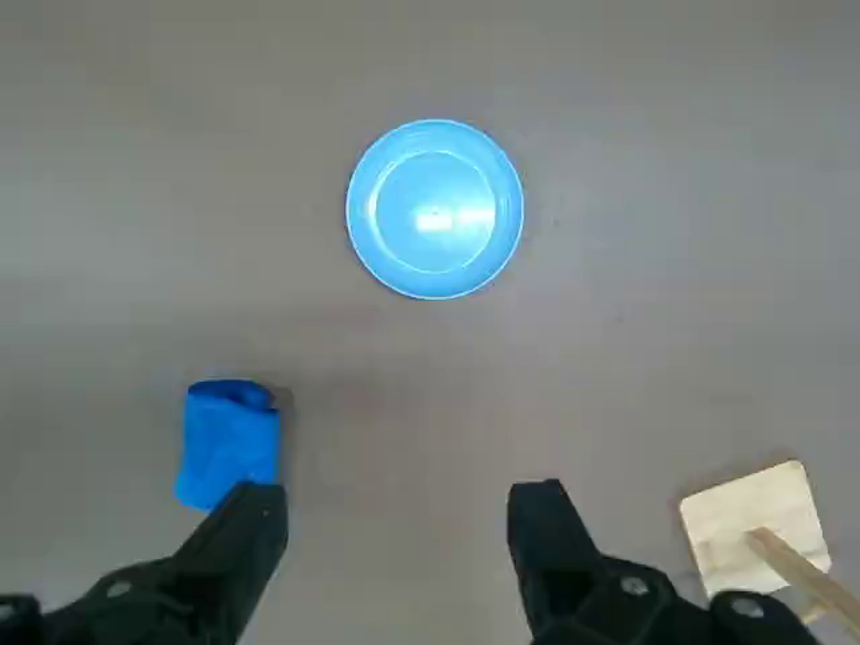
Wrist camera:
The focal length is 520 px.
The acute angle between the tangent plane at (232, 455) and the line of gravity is 81 degrees.
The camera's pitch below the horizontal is 83 degrees.
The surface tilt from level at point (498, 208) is 20 degrees.
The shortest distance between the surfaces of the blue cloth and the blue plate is 0.182 metres.
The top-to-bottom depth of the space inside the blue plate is 0.015 metres.
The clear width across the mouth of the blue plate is 0.184 metres.
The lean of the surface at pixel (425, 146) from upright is 72 degrees.
